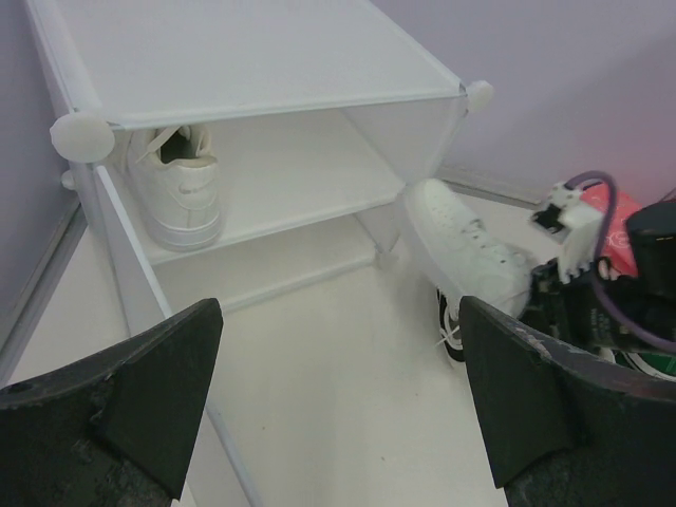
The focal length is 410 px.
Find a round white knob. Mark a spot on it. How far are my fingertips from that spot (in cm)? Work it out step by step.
Where the fingertips would meet: at (338, 306), depth ≈ 14.9 cm
Round white knob: at (82, 137), depth ≈ 26.7 cm
Ahead = object depth - fingertip depth = 26.7 - 14.9 = 11.8 cm
Right of the fingertips ≈ -16.9 cm
Down from the fingertips ≈ -9.4 cm
Total distance = √(ahead² + right² + down²) = √(11.8² + (-16.9)² + (-9.4)²) = 22.7 cm
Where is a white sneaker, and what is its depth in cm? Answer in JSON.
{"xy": [170, 166], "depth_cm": 36.6}
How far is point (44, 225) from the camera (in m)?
0.58
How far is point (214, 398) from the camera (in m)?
0.50
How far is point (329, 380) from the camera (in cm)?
55.3
